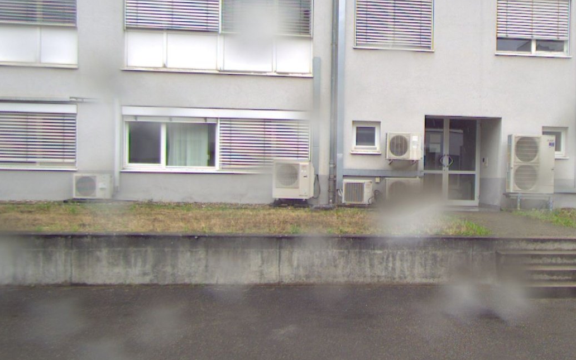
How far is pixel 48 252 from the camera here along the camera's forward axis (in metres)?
7.71

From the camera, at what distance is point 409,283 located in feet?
24.5

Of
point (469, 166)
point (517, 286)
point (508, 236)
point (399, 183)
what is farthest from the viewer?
point (469, 166)

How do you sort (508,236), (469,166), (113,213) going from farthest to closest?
1. (469,166)
2. (113,213)
3. (508,236)

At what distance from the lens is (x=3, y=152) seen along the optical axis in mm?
13378

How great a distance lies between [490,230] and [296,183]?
571 centimetres

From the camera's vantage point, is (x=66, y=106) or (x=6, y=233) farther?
(x=66, y=106)

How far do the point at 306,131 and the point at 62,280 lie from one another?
22.2 ft

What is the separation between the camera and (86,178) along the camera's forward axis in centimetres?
1284

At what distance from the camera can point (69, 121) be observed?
13373 millimetres

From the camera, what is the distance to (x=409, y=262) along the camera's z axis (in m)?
7.50

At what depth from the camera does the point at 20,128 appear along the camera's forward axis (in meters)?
15.2

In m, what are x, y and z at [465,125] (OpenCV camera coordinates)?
(5.33, -1.59, 15.98)

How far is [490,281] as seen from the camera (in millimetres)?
7389

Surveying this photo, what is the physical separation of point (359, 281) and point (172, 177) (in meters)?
6.79

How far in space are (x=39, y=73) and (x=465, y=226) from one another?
10.1 meters

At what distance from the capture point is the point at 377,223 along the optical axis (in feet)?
27.2

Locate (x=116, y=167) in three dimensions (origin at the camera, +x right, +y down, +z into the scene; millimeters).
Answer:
(-3793, -260, 13125)

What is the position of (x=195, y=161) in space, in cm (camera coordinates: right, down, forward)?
(-211, -40, 1329)

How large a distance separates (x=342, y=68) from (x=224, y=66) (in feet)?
9.04

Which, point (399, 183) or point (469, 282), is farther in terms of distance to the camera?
point (399, 183)

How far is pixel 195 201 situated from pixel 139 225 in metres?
4.44

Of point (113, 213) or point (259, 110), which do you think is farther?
point (259, 110)
